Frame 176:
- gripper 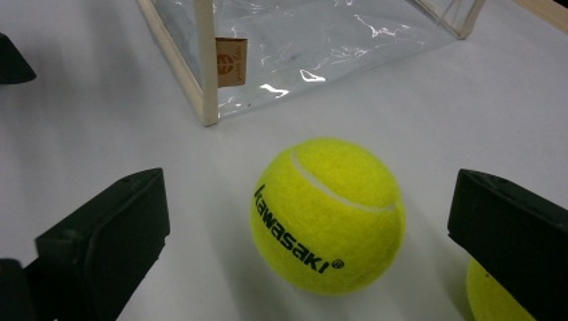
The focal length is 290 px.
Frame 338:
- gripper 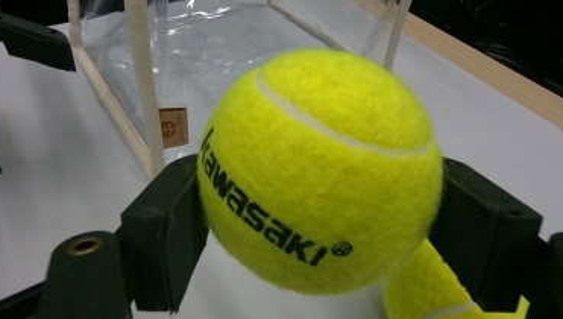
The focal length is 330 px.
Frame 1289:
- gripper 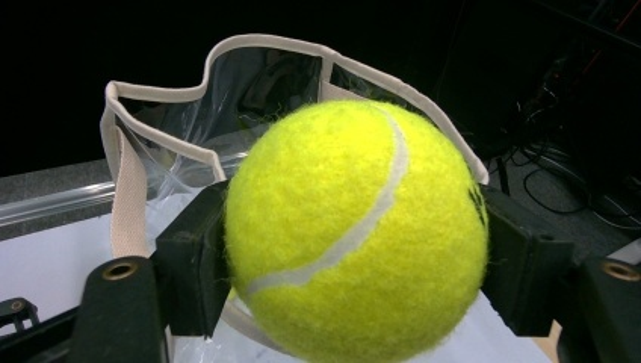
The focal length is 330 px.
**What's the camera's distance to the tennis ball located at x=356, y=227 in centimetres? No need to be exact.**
6 cm

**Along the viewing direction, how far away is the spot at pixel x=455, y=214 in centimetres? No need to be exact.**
7 cm

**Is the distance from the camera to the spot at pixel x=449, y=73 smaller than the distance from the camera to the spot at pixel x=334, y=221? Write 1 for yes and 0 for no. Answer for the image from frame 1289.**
0

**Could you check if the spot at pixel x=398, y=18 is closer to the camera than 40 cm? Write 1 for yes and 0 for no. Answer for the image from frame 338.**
1

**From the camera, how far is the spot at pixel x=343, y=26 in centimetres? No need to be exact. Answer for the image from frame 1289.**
109 cm

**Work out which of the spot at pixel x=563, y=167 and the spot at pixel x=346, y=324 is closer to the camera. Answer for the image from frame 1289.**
the spot at pixel x=346, y=324

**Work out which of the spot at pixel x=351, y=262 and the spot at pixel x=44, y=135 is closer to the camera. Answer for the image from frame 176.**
the spot at pixel x=351, y=262

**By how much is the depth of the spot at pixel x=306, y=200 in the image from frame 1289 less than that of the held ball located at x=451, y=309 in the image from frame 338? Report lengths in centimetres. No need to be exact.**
7 cm

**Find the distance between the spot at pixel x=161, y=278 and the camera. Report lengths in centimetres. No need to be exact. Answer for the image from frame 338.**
7 cm

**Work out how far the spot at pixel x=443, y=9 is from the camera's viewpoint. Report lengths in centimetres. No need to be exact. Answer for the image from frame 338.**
148 cm

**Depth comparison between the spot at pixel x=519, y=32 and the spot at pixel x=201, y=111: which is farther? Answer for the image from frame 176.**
the spot at pixel x=519, y=32

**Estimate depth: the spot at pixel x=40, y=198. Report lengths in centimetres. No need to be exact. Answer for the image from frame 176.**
16 cm

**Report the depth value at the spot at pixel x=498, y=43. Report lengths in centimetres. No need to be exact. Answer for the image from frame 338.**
171 cm

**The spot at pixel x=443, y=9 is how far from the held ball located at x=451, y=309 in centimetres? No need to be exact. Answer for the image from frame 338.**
167 cm

